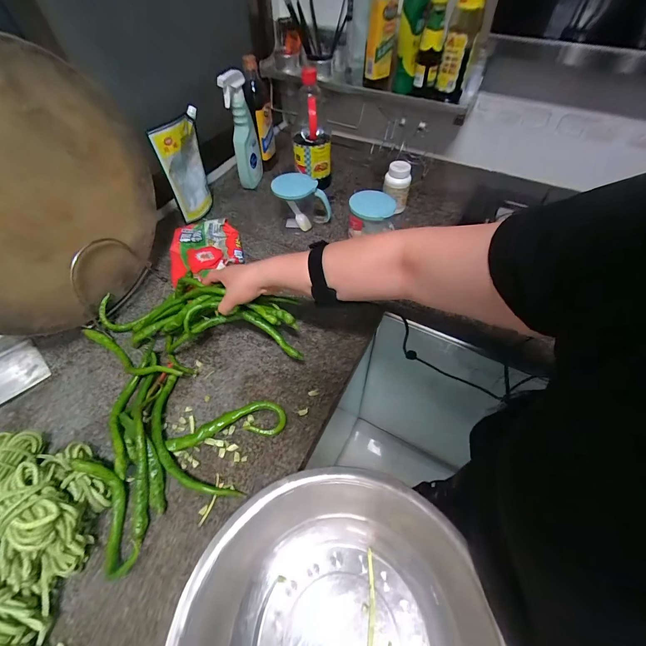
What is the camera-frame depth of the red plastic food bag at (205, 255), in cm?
69.6
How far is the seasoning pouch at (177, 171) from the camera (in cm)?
73.2
